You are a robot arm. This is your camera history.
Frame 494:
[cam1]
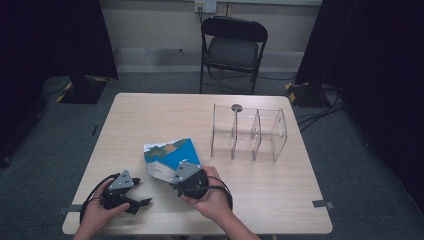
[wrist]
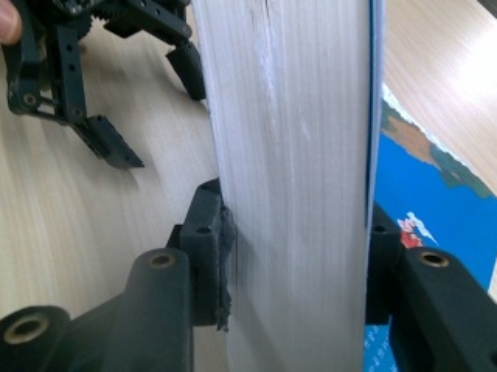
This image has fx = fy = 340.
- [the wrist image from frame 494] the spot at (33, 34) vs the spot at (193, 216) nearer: The spot at (193, 216)
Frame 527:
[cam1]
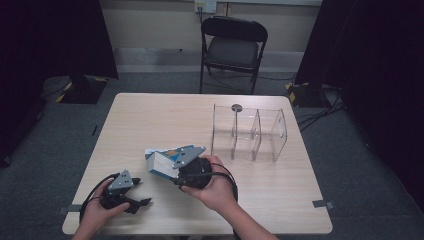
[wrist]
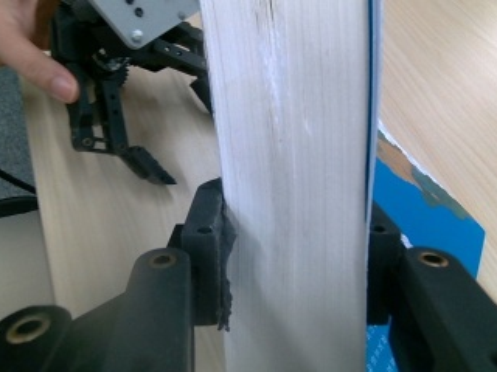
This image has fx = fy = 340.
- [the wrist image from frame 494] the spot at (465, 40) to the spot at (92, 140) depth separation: 20 cm
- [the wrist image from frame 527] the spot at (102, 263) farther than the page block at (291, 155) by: 16 cm
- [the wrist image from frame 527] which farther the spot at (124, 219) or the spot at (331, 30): The spot at (124, 219)
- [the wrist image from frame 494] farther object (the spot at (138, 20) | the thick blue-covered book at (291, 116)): The spot at (138, 20)
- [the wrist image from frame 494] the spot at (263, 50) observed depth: 8 cm
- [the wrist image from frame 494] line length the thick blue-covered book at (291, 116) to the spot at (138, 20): 18 cm
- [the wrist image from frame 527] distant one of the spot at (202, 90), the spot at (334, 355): The spot at (202, 90)
